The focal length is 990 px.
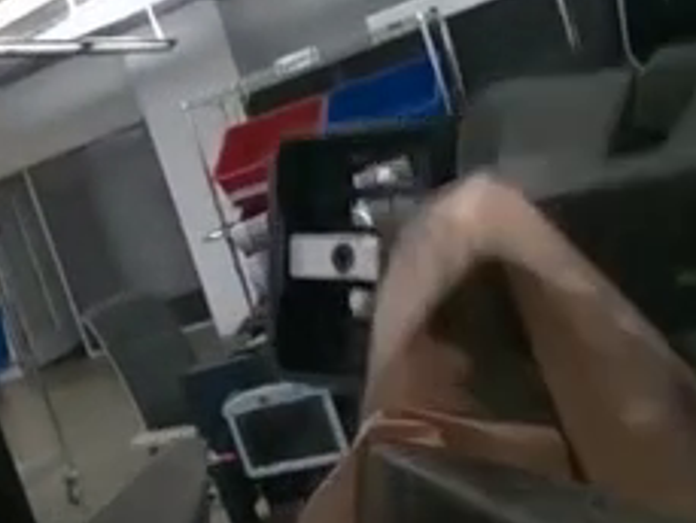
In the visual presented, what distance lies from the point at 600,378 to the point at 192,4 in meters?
5.454

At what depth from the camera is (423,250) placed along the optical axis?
109 millimetres

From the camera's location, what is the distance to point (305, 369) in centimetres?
22.1

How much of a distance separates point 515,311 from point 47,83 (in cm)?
544.9

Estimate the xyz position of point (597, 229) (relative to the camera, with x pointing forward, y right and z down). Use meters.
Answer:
(0.120, 0.028, -0.004)

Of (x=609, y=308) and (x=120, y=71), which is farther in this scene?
(x=120, y=71)

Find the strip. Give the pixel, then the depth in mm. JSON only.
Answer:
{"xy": [615, 378], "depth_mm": 109}

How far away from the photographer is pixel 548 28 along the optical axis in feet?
15.391

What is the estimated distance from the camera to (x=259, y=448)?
260.7 cm

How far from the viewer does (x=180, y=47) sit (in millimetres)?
5283

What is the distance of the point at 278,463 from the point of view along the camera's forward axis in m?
2.598

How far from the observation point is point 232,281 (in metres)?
5.142

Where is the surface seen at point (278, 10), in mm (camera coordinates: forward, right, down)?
(5262, -390, -1320)

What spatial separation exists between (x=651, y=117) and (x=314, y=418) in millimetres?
2413

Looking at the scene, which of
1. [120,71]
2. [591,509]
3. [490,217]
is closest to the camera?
[591,509]

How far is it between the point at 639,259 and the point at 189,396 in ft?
8.669

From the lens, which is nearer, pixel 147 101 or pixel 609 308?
pixel 609 308

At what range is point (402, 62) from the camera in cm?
476.6
